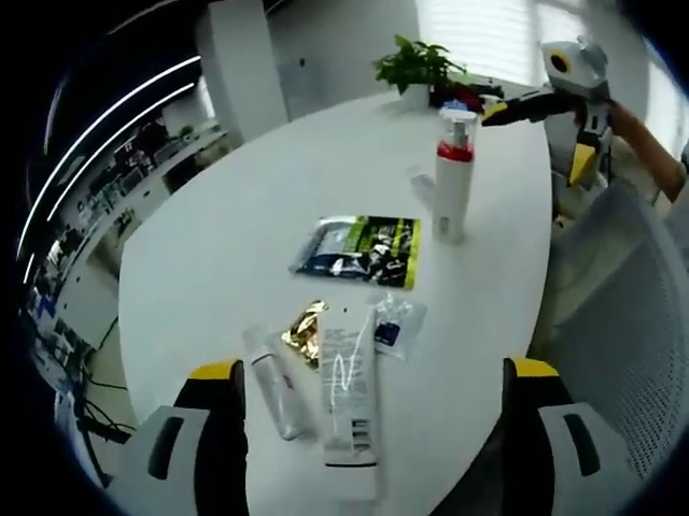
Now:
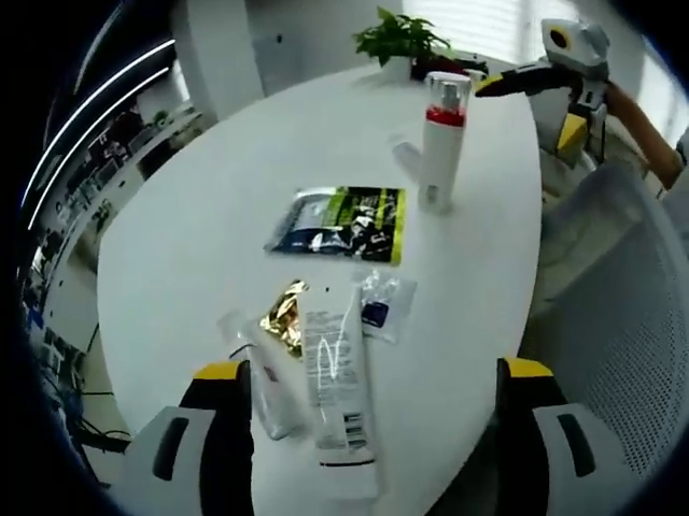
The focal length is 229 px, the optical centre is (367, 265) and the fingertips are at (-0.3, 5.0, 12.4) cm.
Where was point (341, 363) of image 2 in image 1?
[353, 375]
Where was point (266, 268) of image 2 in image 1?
[289, 288]
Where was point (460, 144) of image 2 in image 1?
[470, 178]
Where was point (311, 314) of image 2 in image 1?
[329, 331]
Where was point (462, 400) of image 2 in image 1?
[466, 412]
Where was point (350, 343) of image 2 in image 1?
[363, 357]
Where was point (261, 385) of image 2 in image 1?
[279, 391]
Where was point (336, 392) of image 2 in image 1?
[346, 400]
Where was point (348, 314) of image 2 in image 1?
[363, 332]
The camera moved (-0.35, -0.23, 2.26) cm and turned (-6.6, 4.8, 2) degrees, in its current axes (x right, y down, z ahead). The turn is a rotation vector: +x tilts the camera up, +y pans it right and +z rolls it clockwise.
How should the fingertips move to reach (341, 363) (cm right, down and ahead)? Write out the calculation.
In image 1: (353, 375)
Lens distortion: too large to triangulate
Depth by eye: about 16.0 cm
Right of the camera: about -1.9 cm
Down from the camera: about 7.4 cm
From the fingertips = (right, down, depth) - fingertips = (-1.9, 7.4, 16.0) - (-0.3, 5.0, 12.4) = (-1.6, 2.4, 3.6) cm
Between the fingers? no
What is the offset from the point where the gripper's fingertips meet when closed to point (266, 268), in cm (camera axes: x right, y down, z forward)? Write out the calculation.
In image 1: (289, 288)
Lens distortion: small
Without the rotation = (289, 288) rotated by (6.6, -4.8, -2) degrees = (268, 265)
Disparity in y = 265 - 268 = -3 px, too small to triangulate
Depth by eye: about 24.3 cm
Right of the camera: about -11.5 cm
Down from the camera: about 0.3 cm
From the fingertips = (right, down, depth) - fingertips = (-11.5, 0.3, 24.3) - (-0.3, 5.0, 12.4) = (-11.2, -4.7, 11.9) cm
Between the fingers? no
